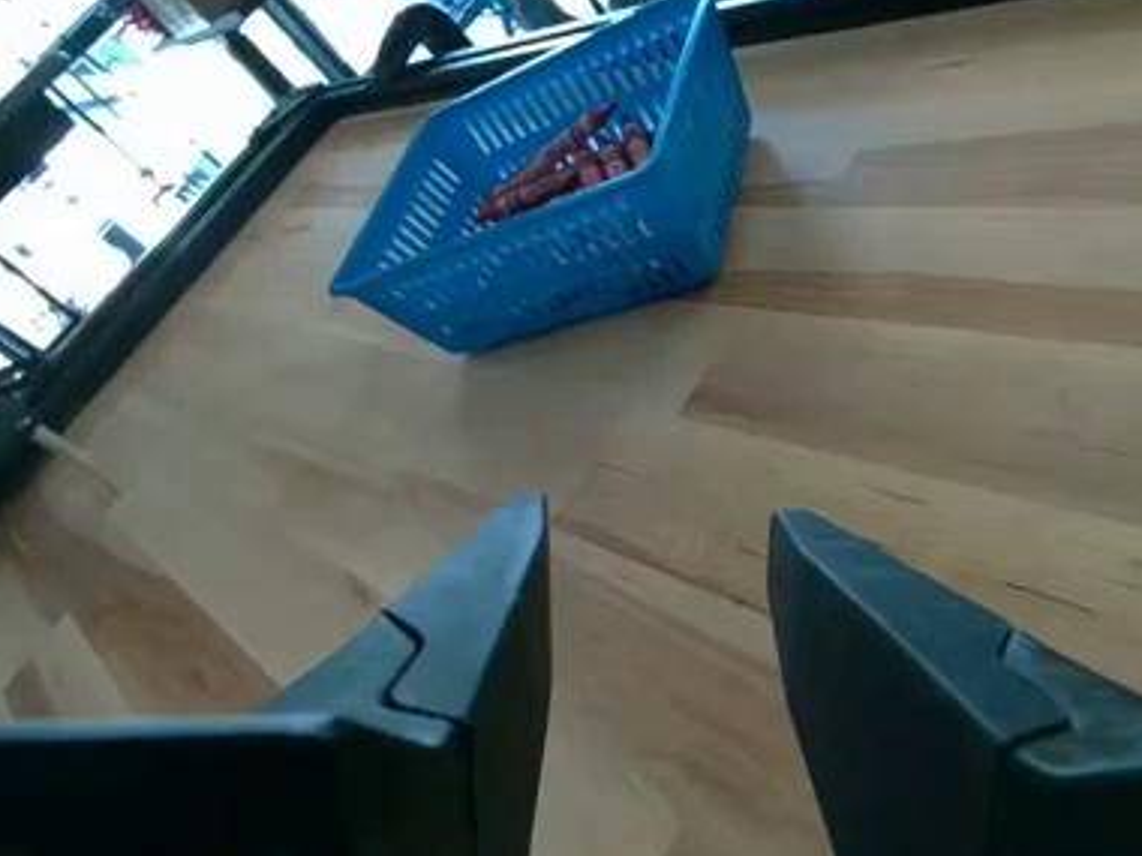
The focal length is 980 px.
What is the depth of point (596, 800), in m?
0.229
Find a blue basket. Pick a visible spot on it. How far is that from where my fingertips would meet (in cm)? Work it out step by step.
Where the fingertips would meet: at (685, 543), depth ≈ 10.9 cm
Blue basket: at (611, 250), depth ≈ 32.1 cm
Forward = object depth - fingertip depth = 32.1 - 10.9 = 21.2 cm
Right of the fingertips ≈ -0.4 cm
Down from the fingertips ≈ -6.0 cm
Distance = √(forward² + right² + down²) = √(21.2² + (-0.4)² + (-6.0)²) = 22.0 cm
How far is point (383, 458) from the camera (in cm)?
38.7
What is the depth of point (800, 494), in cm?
25.2
